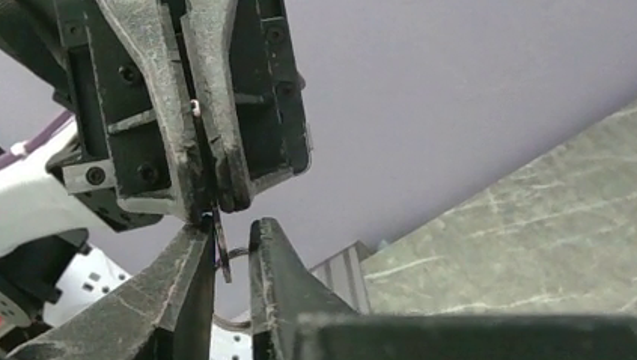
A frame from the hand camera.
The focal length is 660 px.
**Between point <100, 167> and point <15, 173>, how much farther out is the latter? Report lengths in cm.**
19.8 centimeters

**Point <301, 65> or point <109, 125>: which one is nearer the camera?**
Point <109, 125>

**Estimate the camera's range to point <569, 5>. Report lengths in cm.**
71.7 centimeters

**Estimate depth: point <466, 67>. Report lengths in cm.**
74.2 centimeters

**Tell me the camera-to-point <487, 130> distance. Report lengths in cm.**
78.8 centimeters

